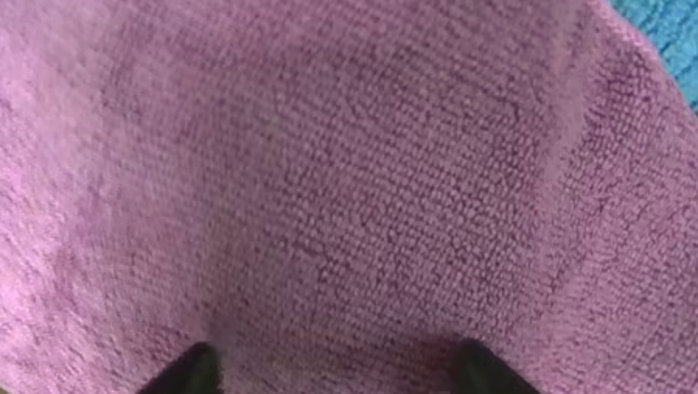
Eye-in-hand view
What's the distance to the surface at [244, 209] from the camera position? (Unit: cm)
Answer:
Looks like 9.3 cm.
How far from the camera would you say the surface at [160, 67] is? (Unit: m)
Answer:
Maybe 0.089 m.
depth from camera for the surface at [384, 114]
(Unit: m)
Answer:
About 0.092 m from the camera.
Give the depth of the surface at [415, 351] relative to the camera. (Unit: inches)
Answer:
I'd estimate 3.8 in.
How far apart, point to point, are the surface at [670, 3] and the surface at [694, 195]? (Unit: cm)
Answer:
Close to 4.0 cm.
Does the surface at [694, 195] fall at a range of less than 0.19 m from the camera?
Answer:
yes
